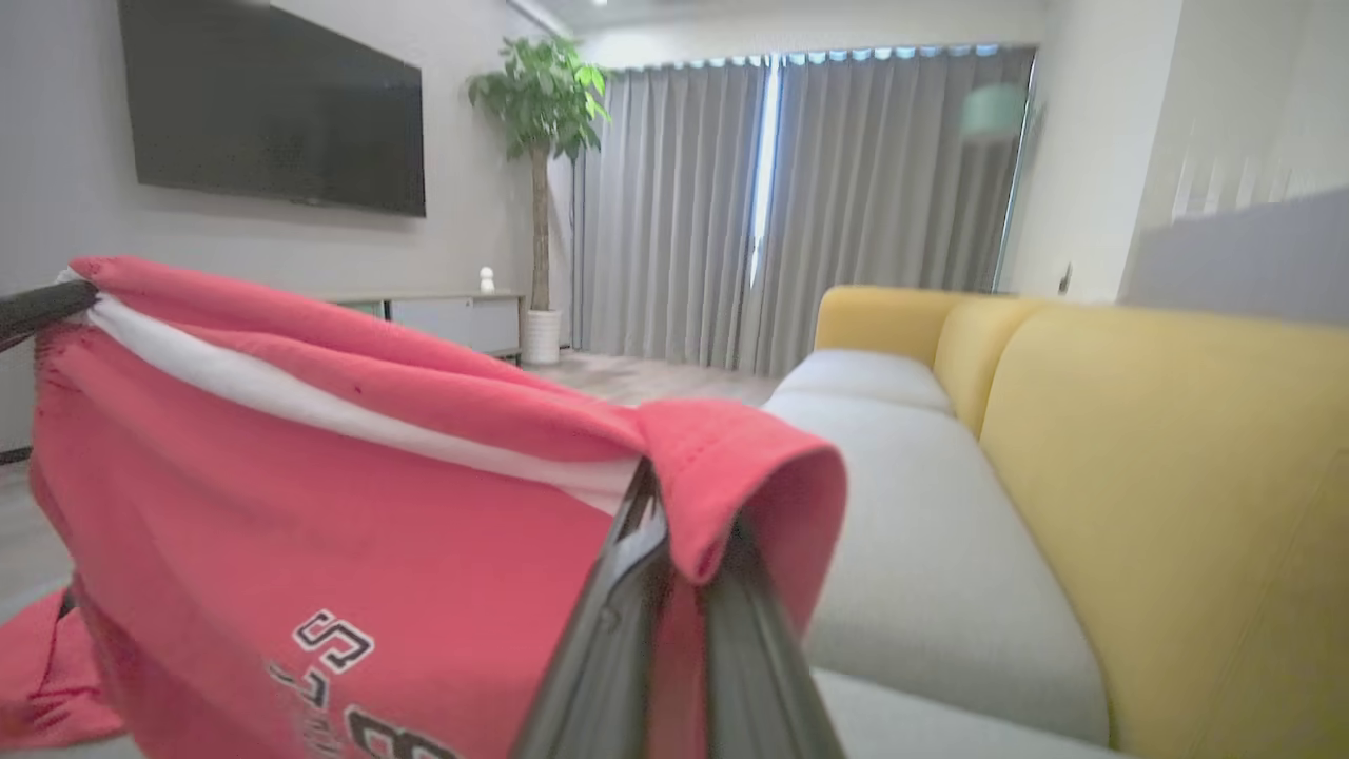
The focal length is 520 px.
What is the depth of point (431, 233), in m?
2.86
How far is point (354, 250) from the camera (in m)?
2.46
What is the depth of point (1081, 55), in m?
2.02
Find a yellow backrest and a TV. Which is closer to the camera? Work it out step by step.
Yellow backrest: pixel (1164, 441), depth ≈ 53.6 cm
TV: pixel (274, 106), depth ≈ 194.7 cm
Compare the depths: 53.6 < 194.7
Closer: yellow backrest
